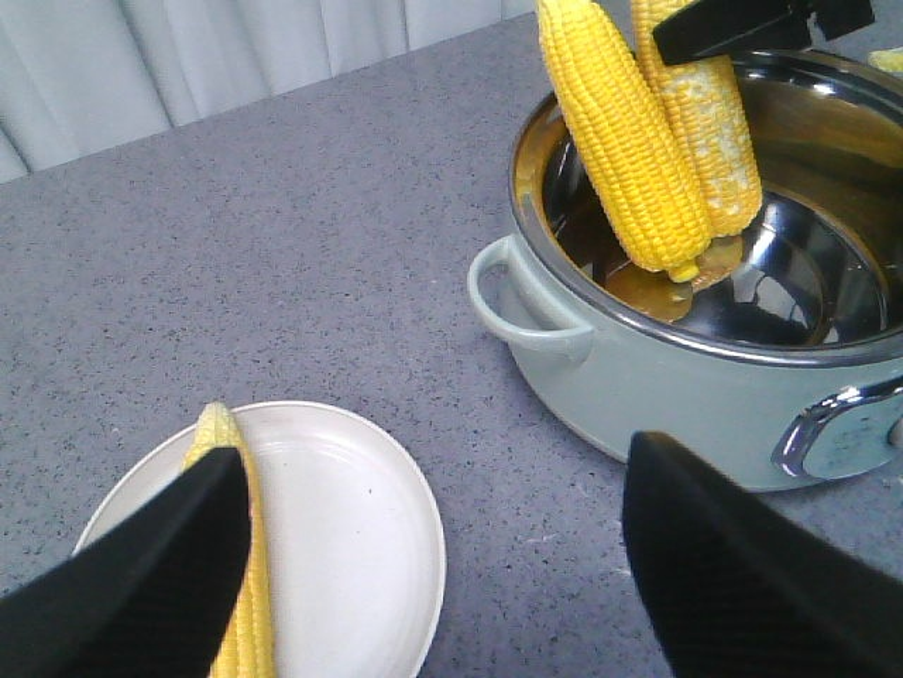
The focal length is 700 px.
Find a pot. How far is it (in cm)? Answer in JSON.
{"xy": [772, 375], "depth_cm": 28.9}
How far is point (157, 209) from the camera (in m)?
0.585
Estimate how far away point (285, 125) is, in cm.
64.7
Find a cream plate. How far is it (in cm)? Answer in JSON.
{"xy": [349, 504], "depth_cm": 39.2}
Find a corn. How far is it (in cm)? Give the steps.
Position in the image: (697, 92)
Opposite edges: (668, 123), (738, 93)
Size in the image = sqrt((738 - 668)^2 + (123 - 93)^2) = 76 px
Physical size ≈ 4.1 cm
Depth = focal length * physical size / size in the image = 700 * 4.1 / 76 = 37.8 cm
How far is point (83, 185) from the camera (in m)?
0.612
